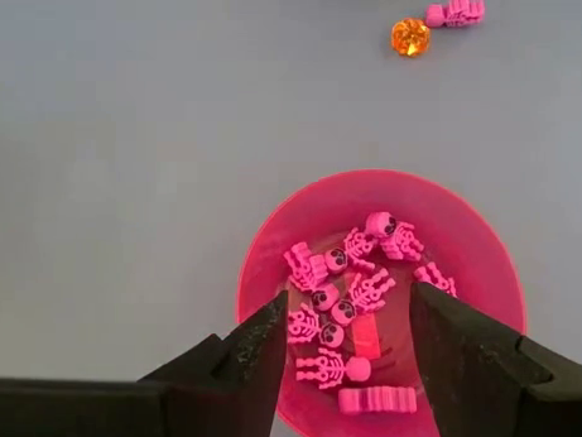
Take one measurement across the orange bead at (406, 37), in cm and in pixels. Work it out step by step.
True size ≈ 2.3 cm
Opposite edges: (391, 37), (429, 37)
Apparent size = 429 - 391 = 38 px
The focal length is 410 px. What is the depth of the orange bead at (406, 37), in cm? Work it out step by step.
Distance from the camera = focal length × true size / apparent size = 410 × 2.3 / 38 = 24.8 cm
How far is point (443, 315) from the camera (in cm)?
8.3
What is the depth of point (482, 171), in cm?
23.7
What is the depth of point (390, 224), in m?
0.197
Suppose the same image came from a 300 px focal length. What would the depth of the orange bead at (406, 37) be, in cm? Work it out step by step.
Distance from the camera = focal length × true size / apparent size = 300 × 2.3 / 38 = 18.2 cm
